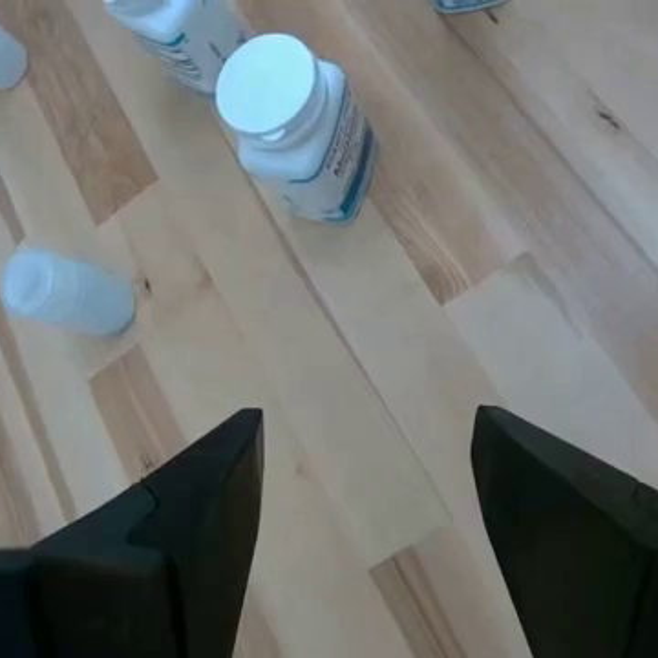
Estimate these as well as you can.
Give the horizontal direction the white bottle located at [191, 33] has to move in to be centred in the image.
right
Hey, how would you shift the small bottle located at [289, 108] so it ends up where the white bottle located at [191, 33] is? Use the camera's left/right, up/down and forward/back. Use centimetres. Roughly is fine.
5 cm to the left, 6 cm up, 6 cm forward
